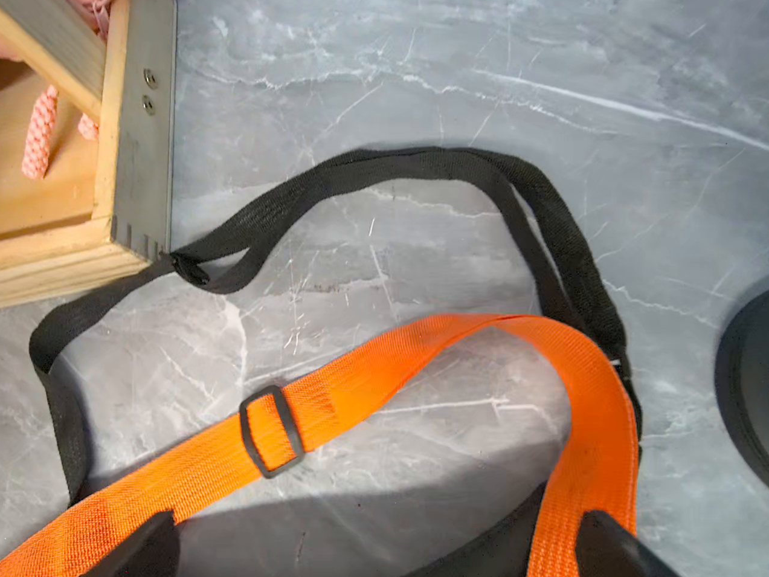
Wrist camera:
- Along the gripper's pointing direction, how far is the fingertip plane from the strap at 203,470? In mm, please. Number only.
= 107
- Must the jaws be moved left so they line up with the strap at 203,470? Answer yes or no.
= yes
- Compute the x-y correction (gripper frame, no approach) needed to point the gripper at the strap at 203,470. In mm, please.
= left by 103 / down by 99
